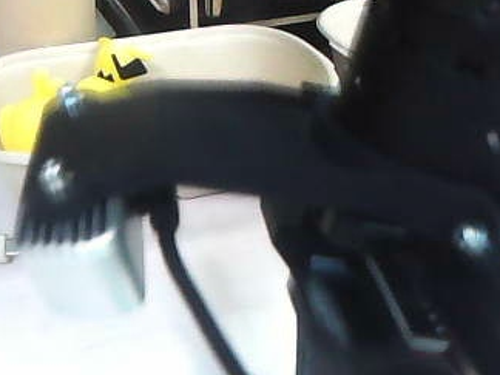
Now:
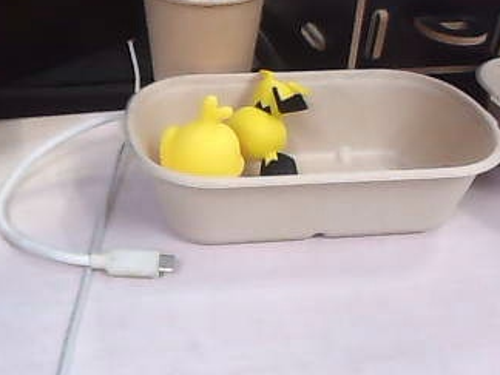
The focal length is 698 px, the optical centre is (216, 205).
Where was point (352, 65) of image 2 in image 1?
[195, 24]
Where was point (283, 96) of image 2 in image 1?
[122, 62]
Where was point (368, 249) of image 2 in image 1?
[221, 205]
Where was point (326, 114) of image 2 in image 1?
[173, 76]
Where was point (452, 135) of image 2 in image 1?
[296, 83]
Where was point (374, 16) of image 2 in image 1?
out of view
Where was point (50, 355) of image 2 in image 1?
out of view
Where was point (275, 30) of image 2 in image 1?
out of view
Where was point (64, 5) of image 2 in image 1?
out of view
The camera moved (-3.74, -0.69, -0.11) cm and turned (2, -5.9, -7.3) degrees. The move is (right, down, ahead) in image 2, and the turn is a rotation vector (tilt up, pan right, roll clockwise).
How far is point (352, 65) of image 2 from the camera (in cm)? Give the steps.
Same point in image 1: (195, 24)
Lens distortion: small
With the camera's turn undone = (195, 24) rotated by (-2, 5.9, 7.3) degrees = (288, 52)
Shift in x = 288 - 352 = -64 px
Pixels from centre = 288 - 216 = 72 px
Depth = (focal length * move right - pixels from centre * move ahead) / shift = (698 * (-3.74) - 72 * (-0.11)) / (-64) = (-2610.52 - (-7.92)) / (-64) = -2602.6 / (-64) = 40.7 cm
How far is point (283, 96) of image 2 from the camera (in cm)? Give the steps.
Same point in image 1: (122, 62)
Lens distortion: small
With the camera's turn undone = (122, 62) rotated by (-2, 5.9, 7.3) degrees = (212, 82)
Shift in x = 212 - 283 = -71 px
Pixels from centre = 212 - 216 = -4 px
Depth = (focal length * move right - pixels from centre * move ahead) / shift = (698 * (-3.74) - (-4) * (-0.11)) / (-71) = (-2610.52 - 0.44) / (-71) = -2610.96 / (-71) = 36.8 cm
